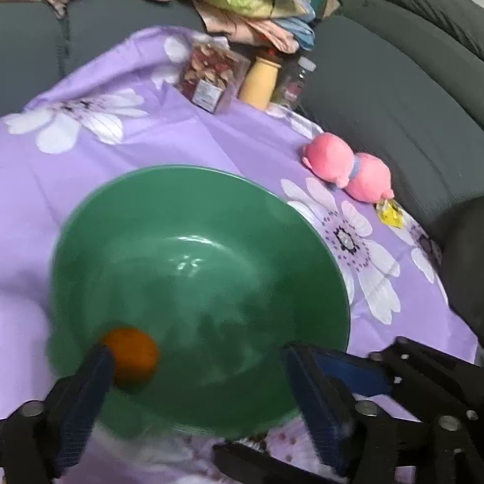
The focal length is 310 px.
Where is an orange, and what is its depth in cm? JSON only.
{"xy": [130, 360], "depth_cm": 18.6}
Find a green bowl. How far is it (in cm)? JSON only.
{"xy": [253, 206], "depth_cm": 26.3}
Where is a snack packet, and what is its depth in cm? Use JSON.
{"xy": [209, 77], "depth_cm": 45.6}
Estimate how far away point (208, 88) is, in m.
0.470
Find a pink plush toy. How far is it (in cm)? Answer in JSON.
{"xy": [347, 171], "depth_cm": 46.5}
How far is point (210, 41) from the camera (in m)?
0.436
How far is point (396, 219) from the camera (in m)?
0.528
